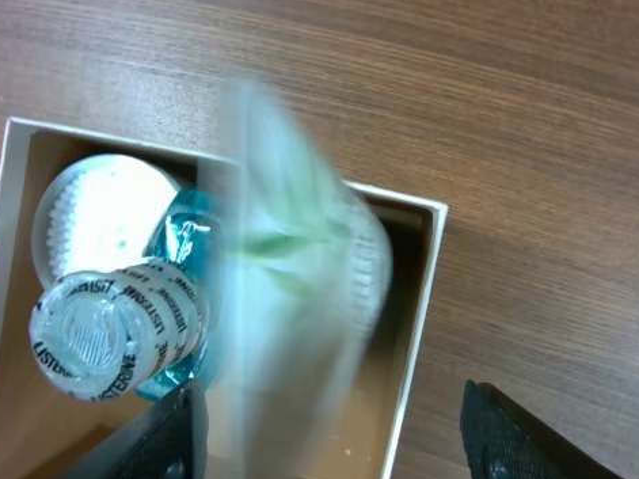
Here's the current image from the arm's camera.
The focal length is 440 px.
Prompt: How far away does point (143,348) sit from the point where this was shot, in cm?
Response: Estimated at 10.3 cm.

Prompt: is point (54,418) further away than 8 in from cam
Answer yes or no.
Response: yes

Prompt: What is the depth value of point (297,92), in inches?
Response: Close to 10.8 in.

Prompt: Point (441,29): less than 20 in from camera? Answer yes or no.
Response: yes

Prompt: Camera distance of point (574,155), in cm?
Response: The depth is 24.7 cm.

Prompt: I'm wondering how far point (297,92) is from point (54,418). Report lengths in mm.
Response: They're about 235 mm apart.

